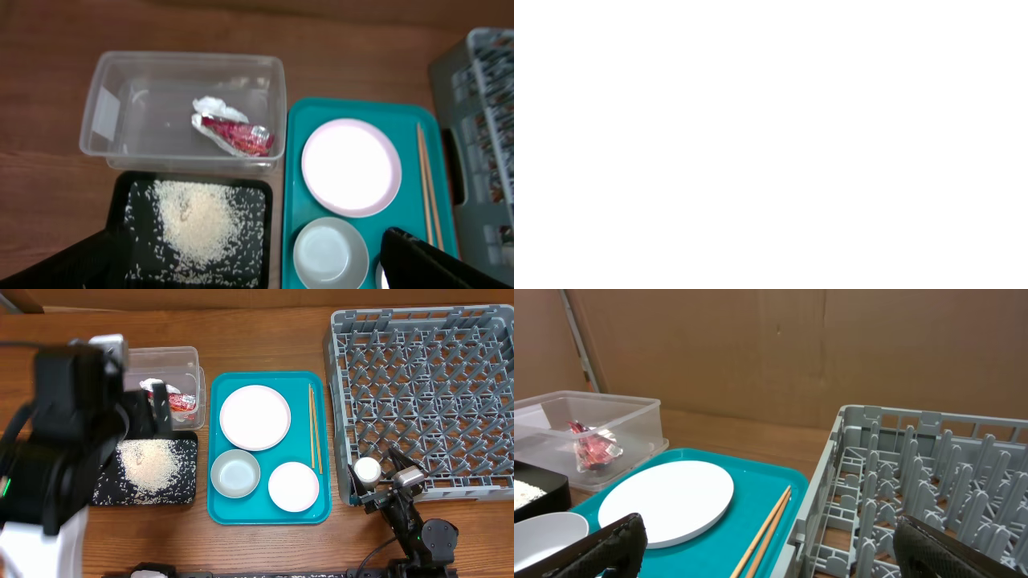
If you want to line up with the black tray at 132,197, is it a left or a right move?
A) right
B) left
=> B
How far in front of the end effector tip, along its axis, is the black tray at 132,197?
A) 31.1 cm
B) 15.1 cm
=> A
